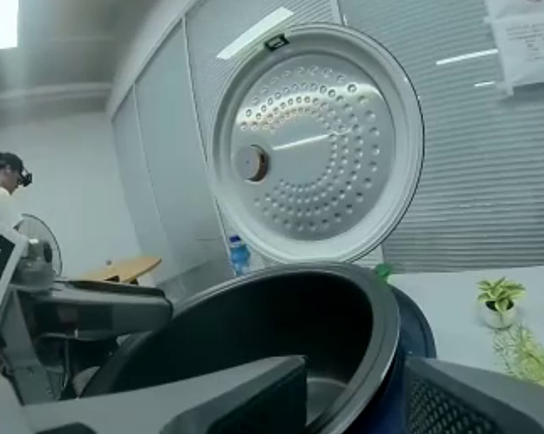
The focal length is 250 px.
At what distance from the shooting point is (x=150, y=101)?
215.1 centimetres

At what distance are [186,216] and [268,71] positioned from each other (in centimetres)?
195.3

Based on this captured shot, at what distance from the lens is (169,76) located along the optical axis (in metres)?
1.85

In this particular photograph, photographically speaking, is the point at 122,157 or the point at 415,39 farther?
the point at 122,157

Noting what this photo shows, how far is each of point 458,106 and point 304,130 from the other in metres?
0.71

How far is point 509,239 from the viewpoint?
1.975 ft

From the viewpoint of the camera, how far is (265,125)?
11.96 inches

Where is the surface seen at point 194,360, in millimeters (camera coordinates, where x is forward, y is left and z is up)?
(213, 74, -125)

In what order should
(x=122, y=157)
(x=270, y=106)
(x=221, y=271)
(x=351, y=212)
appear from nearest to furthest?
(x=351, y=212)
(x=270, y=106)
(x=221, y=271)
(x=122, y=157)

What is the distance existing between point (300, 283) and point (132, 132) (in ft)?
9.77

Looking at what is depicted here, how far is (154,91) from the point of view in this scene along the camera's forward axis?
2.08 metres

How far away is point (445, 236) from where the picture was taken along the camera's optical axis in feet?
2.52

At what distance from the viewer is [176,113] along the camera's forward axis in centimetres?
186.7

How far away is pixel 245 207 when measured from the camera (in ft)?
1.12

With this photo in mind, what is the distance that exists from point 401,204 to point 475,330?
331 mm

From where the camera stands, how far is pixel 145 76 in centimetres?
216.4

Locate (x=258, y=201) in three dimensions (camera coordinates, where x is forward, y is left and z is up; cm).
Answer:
(32.8, 1.7, 2.0)

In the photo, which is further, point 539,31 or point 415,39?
point 415,39

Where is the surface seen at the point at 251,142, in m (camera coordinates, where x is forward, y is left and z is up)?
(0.318, 0.027, 0.092)

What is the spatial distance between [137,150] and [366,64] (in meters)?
2.84

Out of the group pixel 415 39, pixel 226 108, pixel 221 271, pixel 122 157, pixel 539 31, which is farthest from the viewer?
pixel 122 157

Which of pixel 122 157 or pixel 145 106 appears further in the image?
pixel 122 157

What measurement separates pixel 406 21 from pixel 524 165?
2.102 ft
